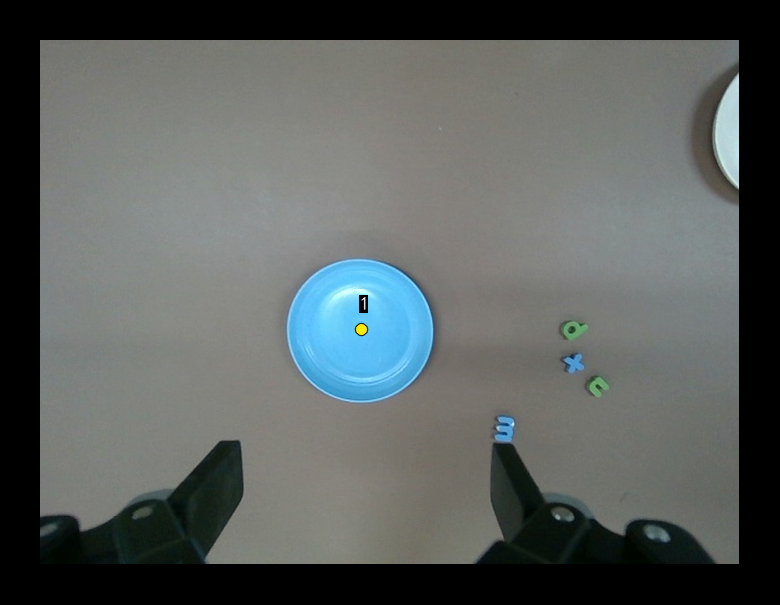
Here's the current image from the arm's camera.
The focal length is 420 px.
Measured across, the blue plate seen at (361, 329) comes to 20.2cm.
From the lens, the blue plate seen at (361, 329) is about 59.9cm away.
